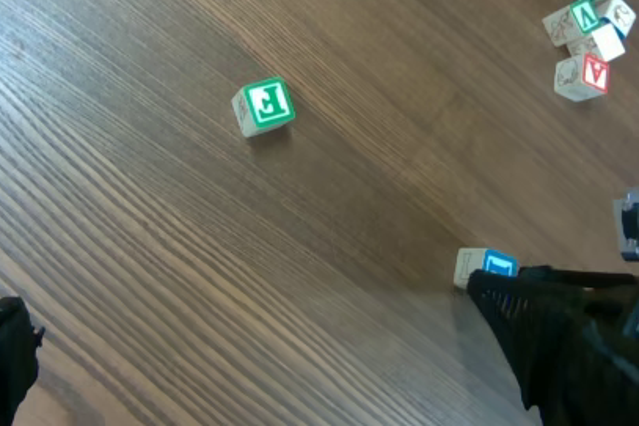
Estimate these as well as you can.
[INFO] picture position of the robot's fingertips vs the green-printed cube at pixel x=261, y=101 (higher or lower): lower
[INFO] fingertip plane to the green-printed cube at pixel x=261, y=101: 24 centimeters
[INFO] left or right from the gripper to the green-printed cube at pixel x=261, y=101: left
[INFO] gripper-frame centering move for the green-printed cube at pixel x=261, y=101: 1 centimeter to the left, 5 centimeters down
